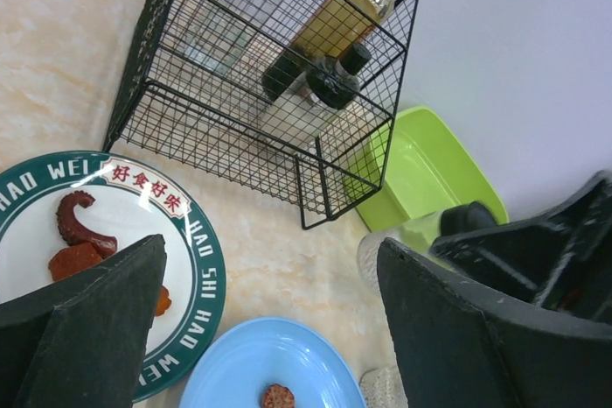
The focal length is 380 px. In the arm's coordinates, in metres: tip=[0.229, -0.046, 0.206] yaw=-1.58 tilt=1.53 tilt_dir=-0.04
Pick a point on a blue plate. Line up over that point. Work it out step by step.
Blue plate: pixel (270, 351)
Spot straight below the gripper: (113, 355)
Gap right in the picture ≈ 0.135 m
Gap up in the picture ≈ 0.021 m
Picture right, in the arm's axes = (cos(yaw), sin(yaw)) = (cos(-1.58), sin(-1.58)) = (-0.009, -1.000)
Picture up, in the arm's axes = (-sin(yaw), cos(yaw)) = (1.000, -0.009)
Move = gap right × picture right + gap up × picture up = 0.135 × (-0.009, -1.000) + 0.021 × (1.000, -0.009) = (0.020, -0.135) m
Target = tip + move = (0.229, -0.046) + (0.020, -0.135) = (0.249, -0.181) m
Distance to move = √(0.020² + (-0.135)²) = 0.136 m
Lined up before the move (within 0.02 m)? 0.136 ≥ 0.02, so no
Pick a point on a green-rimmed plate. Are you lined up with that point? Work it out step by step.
Green-rimmed plate: pixel (5, 241)
Spot straight below the gripper: (113, 355)
Gap right in the picture ≈ -0.094 m
Gap up in the picture ≈ 0.059 m
Picture right, in the arm's axes = (cos(yaw), sin(yaw)) = (cos(-1.58), sin(-1.58)) = (-0.009, -1.000)
Picture up, in the arm's axes = (-sin(yaw), cos(yaw)) = (1.000, -0.009)
Move = gap right × picture right + gap up × picture up = -0.094 × (-0.009, -1.000) + 0.059 × (1.000, -0.009) = (0.060, 0.093) m
Target = tip + move = (0.229, -0.046) + (0.060, 0.093) = (0.289, 0.047) m
Distance to move = √(0.060² + 0.093²) = 0.111 m
Lined up (within 0.02 m)? 0.111 ≥ 0.02, so no
